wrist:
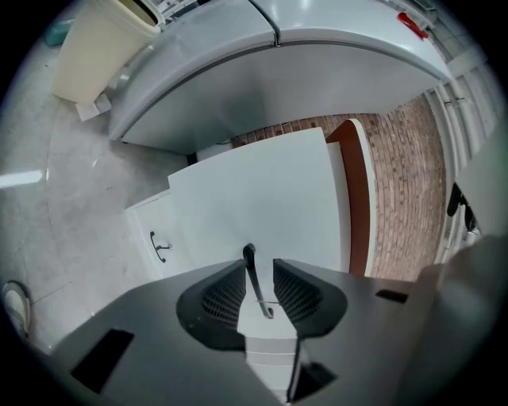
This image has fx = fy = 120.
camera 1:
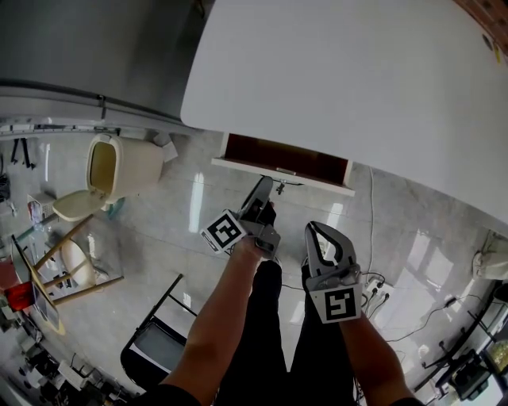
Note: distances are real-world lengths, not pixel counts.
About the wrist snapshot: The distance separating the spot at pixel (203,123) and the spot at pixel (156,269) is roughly 70 cm.
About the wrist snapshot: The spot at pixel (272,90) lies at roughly 35 cm from the camera.
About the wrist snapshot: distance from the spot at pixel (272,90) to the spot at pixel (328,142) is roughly 32 cm
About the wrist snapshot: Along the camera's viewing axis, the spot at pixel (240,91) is 33 cm out.
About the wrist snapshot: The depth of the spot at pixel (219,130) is 61 cm.
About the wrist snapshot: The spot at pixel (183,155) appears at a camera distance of 81 cm.
